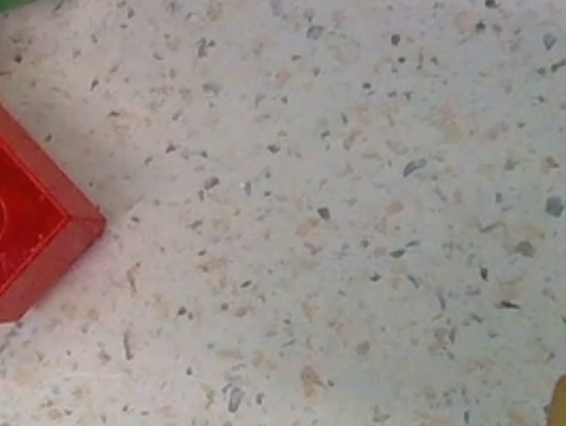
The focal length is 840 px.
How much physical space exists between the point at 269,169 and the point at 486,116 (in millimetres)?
47

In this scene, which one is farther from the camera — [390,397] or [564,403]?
[390,397]

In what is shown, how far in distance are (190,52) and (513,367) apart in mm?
96

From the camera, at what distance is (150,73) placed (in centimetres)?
19.1

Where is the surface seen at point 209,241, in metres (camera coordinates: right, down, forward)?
(-0.016, 0.006, 0.185)

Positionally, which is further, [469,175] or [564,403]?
[469,175]

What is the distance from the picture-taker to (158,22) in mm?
191

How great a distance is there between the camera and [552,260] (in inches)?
6.68

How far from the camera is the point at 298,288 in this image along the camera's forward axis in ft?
0.592

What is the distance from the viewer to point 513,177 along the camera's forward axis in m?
0.172

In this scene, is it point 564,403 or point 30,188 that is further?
point 30,188

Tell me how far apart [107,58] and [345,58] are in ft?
0.187

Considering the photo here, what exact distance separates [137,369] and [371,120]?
7.5cm

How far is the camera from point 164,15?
19.1cm

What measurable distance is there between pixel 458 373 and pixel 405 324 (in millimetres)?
14

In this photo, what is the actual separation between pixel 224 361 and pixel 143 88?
0.064 metres

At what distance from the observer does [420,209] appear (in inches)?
6.92

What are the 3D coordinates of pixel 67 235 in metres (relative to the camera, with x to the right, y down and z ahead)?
(-0.045, 0.004, 0.174)

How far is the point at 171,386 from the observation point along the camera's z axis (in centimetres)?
18.6

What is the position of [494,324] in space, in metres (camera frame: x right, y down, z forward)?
(0.042, 0.022, 0.172)

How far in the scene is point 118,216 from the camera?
191mm
